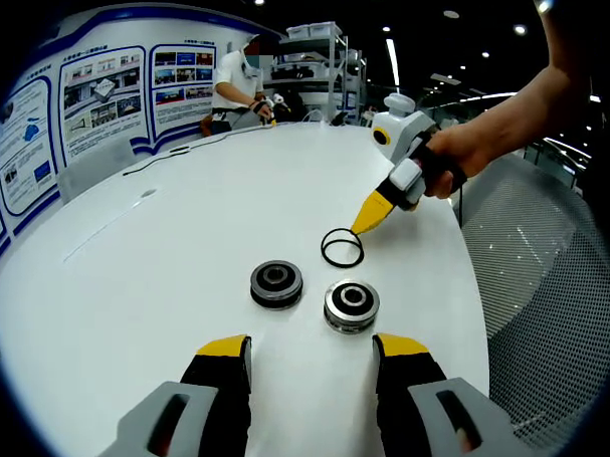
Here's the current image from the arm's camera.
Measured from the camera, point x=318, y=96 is 243.5 cm away.
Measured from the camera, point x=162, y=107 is 156.5 cm away.
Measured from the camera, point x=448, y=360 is 11.0 cm away.
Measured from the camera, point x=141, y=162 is 71.9 cm away.
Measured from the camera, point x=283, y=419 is 8.7 cm away.
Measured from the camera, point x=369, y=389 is 10.2 cm away.
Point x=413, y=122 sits 20.5 cm from the camera.
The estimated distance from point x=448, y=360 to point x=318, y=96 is 297.0 cm.
